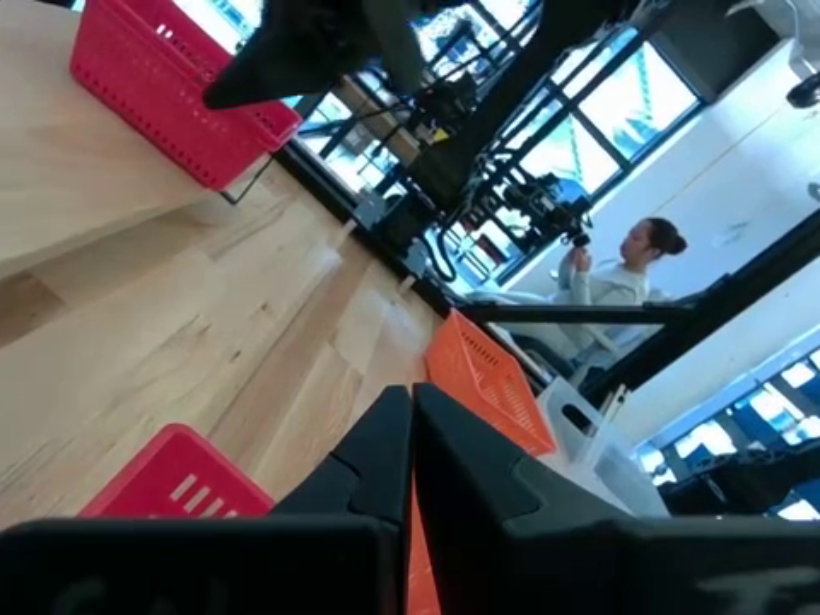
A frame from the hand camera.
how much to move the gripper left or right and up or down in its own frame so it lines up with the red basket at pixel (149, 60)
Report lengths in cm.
left 15.5 cm; up 9.0 cm
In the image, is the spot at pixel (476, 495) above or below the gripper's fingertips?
below
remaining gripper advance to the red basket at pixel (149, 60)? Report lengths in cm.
31.8 cm
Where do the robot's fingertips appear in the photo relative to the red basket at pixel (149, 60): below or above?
below
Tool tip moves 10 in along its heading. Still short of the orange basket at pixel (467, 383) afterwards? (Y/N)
Y
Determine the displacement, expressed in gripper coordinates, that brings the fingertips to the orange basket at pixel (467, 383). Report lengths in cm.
right 8.8 cm; down 17.5 cm; forward 35.4 cm
